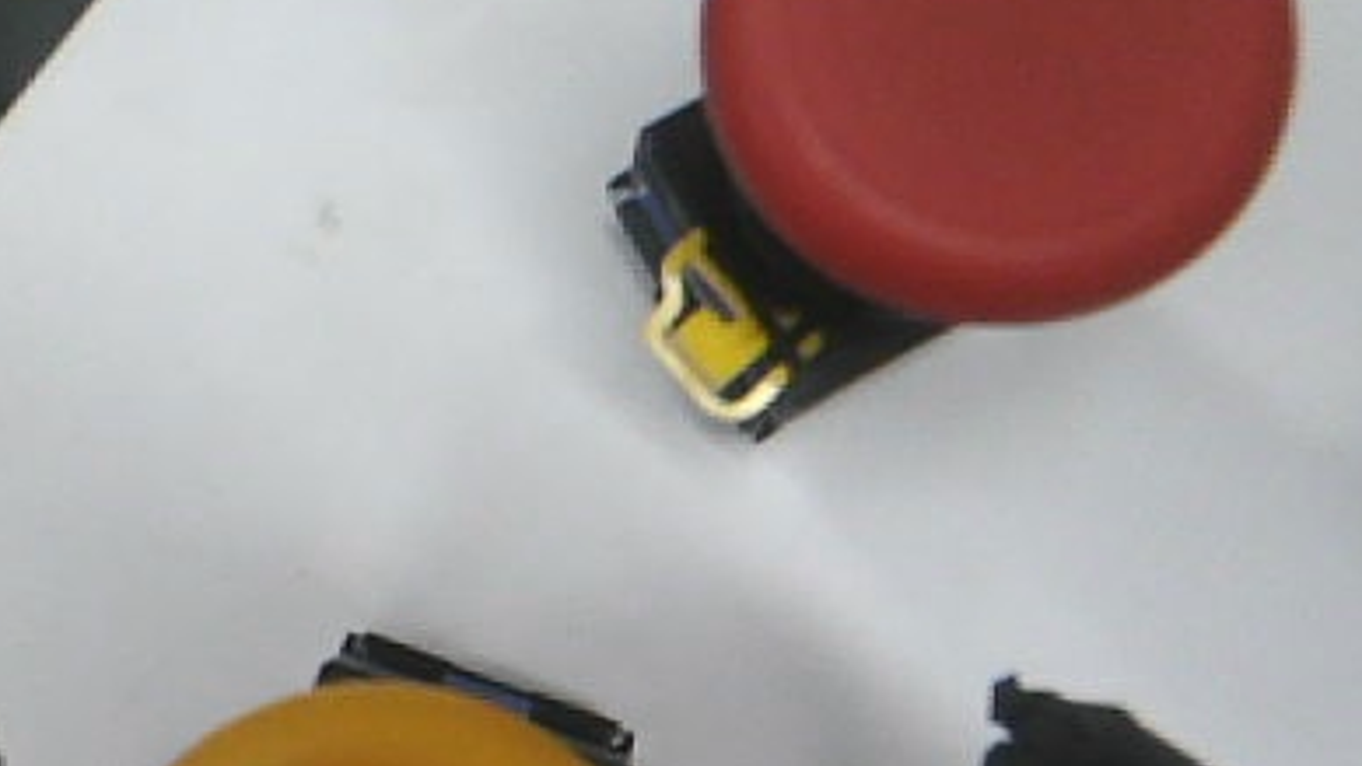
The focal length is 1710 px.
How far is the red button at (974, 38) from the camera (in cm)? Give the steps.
Actual size ~ 3.7 cm
Opposite edges: (705, 38), (1293, 38)
Size in pixels = 1293 - 705 = 588 px
Depth = focal length * actual size / size in pixels = 1710 * 3.7 / 588 = 10.8 cm
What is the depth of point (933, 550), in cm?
18.0
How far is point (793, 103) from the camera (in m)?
0.110
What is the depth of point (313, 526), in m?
0.182
